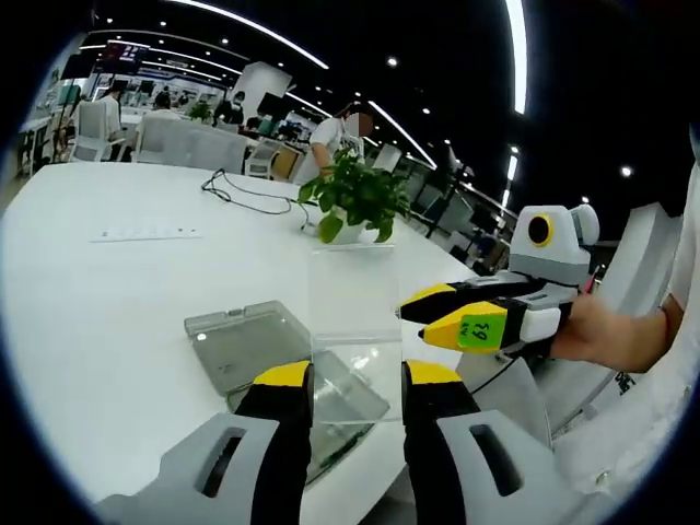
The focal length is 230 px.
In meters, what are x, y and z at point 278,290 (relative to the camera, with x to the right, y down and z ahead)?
(-0.148, 0.056, 0.425)

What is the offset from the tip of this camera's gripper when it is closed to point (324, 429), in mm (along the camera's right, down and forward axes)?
(-41, 146, 109)

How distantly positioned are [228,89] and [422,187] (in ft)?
17.485

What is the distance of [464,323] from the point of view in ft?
0.344

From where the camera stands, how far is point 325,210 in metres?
0.667

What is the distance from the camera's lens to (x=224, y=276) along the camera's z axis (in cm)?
37.8

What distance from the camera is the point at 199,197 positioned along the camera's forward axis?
22.95 inches

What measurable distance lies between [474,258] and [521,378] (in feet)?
16.816

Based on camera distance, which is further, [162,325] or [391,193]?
[391,193]

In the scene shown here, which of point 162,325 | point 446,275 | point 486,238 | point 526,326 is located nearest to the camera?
point 526,326

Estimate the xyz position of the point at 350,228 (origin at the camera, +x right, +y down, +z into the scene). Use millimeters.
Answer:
(-14, -104, 714)

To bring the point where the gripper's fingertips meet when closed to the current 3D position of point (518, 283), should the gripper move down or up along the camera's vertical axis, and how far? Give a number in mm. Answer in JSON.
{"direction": "up", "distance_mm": 40}

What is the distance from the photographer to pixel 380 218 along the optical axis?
0.670 m

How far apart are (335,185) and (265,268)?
1.102 ft

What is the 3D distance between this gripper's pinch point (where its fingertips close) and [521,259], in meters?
0.165

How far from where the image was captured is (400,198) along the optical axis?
0.680 metres

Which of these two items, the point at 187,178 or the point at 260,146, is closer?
the point at 187,178

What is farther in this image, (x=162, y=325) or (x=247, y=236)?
(x=247, y=236)

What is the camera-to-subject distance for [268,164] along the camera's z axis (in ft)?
8.968

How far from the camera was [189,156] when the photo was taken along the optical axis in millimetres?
795

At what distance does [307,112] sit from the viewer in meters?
4.722

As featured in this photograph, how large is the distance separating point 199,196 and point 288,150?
414.0 cm

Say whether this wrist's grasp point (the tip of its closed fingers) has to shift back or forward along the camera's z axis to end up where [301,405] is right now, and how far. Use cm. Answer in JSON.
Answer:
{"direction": "back", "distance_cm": 4.8}

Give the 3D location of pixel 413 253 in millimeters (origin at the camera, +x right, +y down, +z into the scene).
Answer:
(306, -43, 1166)

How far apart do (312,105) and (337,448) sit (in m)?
6.237

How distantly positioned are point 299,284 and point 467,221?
5.437 meters

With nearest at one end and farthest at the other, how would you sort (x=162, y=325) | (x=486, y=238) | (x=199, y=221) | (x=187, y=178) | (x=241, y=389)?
(x=241, y=389)
(x=162, y=325)
(x=199, y=221)
(x=187, y=178)
(x=486, y=238)
